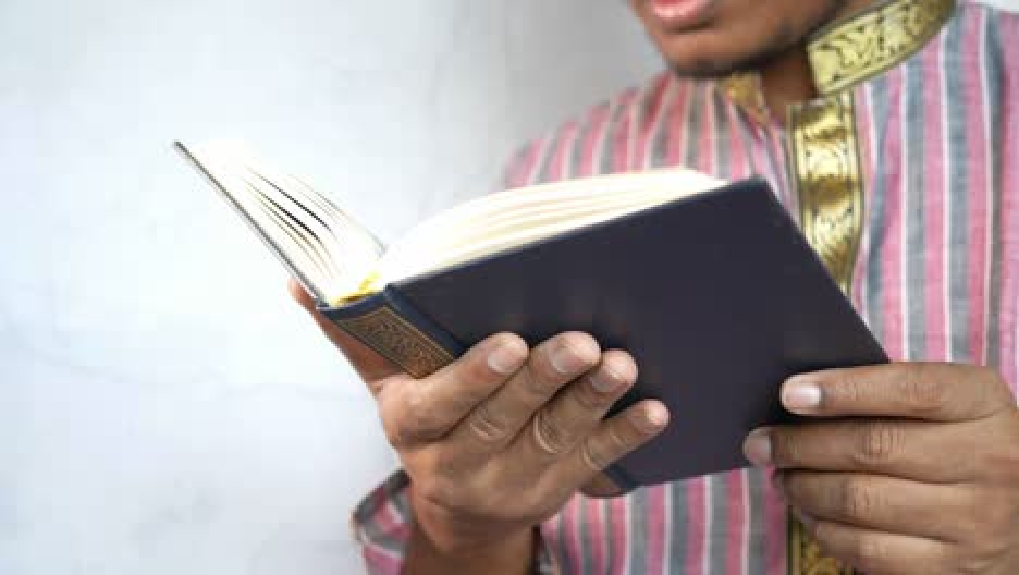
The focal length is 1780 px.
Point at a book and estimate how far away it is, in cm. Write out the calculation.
Location: (582, 273)
Edge pixels: (190, 162), (882, 351)
Apparent size = √((882 − 190)² + (351 − 162)²) = 717 px
True size ≈ 27.0 cm
Distance from the camera = focal length × true size ÷ apparent size = 1780 × 27.0 ÷ 717 = 67.0 cm
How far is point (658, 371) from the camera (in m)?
0.725
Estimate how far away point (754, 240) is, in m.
0.632
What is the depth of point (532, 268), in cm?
64.5
